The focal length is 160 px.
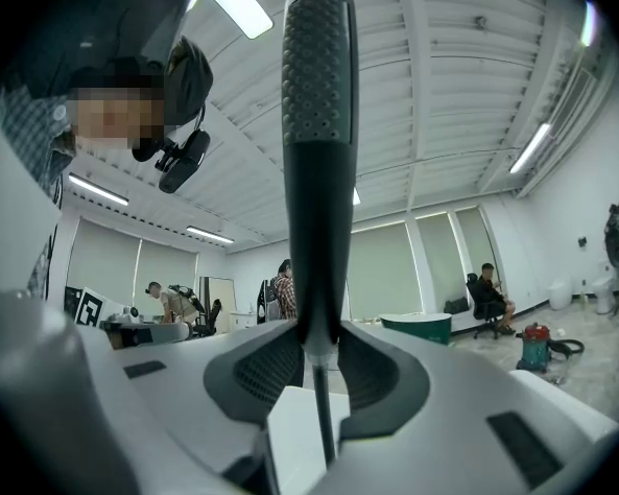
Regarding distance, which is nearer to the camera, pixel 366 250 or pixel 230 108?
pixel 230 108

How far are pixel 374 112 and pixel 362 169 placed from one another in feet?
3.207

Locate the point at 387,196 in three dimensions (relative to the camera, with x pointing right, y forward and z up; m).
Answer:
(1.639, 2.993, 1.060)

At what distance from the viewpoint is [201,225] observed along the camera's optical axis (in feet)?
11.872

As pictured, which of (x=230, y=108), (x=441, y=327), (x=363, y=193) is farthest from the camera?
(x=363, y=193)

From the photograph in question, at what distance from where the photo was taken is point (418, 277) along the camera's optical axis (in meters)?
2.962

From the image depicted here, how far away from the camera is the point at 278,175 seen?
2166 millimetres

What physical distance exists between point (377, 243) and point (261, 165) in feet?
9.748

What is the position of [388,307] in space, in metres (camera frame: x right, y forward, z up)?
(1.744, 3.151, -1.346)

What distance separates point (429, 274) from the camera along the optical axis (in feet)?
9.282

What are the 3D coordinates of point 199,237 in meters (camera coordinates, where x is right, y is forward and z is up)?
(-3.358, 4.310, 0.282)

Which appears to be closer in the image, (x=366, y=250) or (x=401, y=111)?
(x=401, y=111)

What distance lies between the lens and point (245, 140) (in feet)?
5.250

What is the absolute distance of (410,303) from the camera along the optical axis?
2954 millimetres

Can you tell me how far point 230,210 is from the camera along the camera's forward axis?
10.209 ft

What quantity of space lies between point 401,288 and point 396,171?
95.20 inches

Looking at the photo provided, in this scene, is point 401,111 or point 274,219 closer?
point 401,111

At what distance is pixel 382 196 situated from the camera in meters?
3.004

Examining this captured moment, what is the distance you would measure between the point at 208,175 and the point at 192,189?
54.5cm

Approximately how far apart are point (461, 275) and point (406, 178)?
2.347 metres

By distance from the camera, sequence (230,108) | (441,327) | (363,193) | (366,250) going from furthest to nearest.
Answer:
(366,250) > (363,193) > (441,327) > (230,108)

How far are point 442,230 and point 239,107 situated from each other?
4.181m

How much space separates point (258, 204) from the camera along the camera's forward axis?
2996mm
